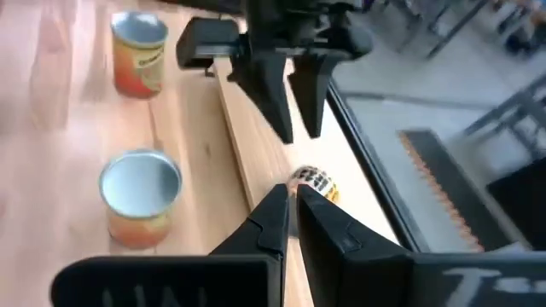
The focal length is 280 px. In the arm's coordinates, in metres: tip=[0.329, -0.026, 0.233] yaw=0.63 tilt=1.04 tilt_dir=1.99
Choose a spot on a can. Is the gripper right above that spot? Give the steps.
Can: pixel (141, 176)
Where the gripper would land: (203, 300)
Gap right in the image ≈ -0.082 m
Gap up in the image ≈ 0.082 m
Image right, in the arm's axes = (cos(yaw), sin(yaw)) = (cos(0.63), sin(0.63)) = (0.808, 0.589)
Image up, in the arm's axes = (-sin(yaw), cos(yaw)) = (-0.589, 0.808)
Move = gap right × image right + gap up × image up = -0.082 × (0.808, 0.589) + 0.082 × (-0.589, 0.808) = (-0.115, 0.018) m
Target = tip + move = (0.329, -0.026) + (-0.115, 0.018) = (0.214, -0.008) m
Distance to move = √((-0.115)² + 0.018²) = 0.116 m
Lined up (within 0.02 m)? 0.116 ≥ 0.02, so no
